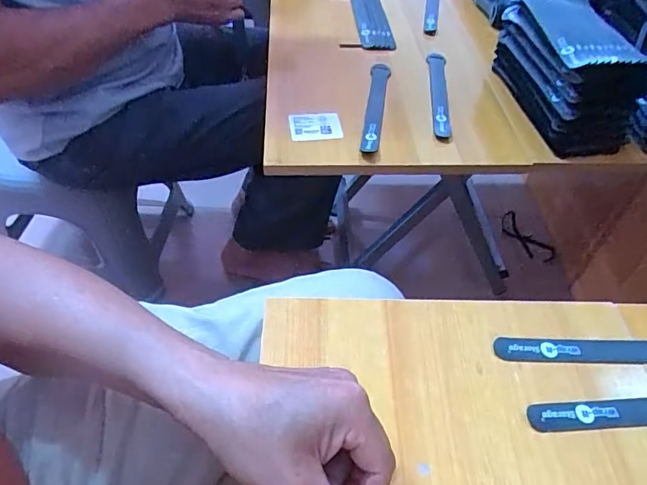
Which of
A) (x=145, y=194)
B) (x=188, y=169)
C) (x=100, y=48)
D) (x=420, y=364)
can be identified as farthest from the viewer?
(x=145, y=194)

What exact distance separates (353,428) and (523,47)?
1.723ft

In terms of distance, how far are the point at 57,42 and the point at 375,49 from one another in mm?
415

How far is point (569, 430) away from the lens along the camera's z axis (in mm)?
325

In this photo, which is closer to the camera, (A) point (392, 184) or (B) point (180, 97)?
(B) point (180, 97)

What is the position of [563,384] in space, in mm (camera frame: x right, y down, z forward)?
(181, 107, 348)

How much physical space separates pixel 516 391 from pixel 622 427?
0.074 m

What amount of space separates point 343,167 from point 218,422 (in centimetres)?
32.5

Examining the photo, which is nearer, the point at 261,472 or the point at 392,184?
the point at 261,472

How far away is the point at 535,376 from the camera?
13.87 inches

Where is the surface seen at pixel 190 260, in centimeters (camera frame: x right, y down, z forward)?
(-34.9, 4.7, 123.5)

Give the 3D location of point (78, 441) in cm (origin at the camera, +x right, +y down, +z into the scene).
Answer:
(-17.8, 14.5, 34.5)

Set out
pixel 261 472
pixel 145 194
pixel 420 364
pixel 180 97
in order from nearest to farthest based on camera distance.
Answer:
pixel 261 472, pixel 420 364, pixel 180 97, pixel 145 194

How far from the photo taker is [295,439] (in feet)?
0.812

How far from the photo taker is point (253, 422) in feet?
0.821

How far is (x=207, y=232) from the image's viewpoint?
3.910ft

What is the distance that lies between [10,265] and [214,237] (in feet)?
2.907

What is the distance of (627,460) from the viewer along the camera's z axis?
0.306 meters

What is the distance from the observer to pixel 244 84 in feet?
2.212

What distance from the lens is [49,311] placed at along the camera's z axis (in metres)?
0.304

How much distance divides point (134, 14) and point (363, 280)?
1.503 ft

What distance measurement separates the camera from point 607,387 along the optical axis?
1.131 ft
